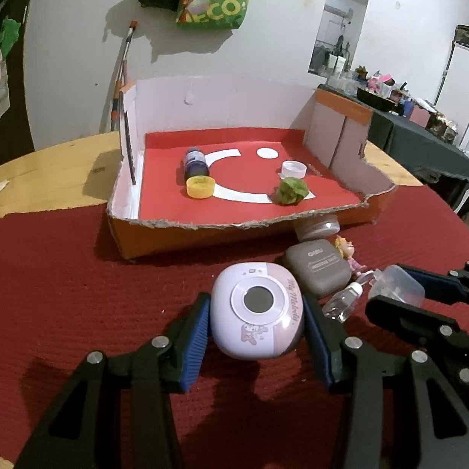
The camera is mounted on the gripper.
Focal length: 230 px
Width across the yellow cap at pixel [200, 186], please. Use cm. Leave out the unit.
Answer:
2.9
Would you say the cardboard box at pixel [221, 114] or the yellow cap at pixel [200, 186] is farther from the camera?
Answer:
cardboard box
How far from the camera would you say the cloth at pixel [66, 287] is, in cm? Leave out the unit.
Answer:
13.8
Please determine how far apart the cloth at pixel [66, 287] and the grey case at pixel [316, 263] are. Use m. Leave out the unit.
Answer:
0.205
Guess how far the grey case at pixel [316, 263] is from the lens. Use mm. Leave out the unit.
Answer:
175
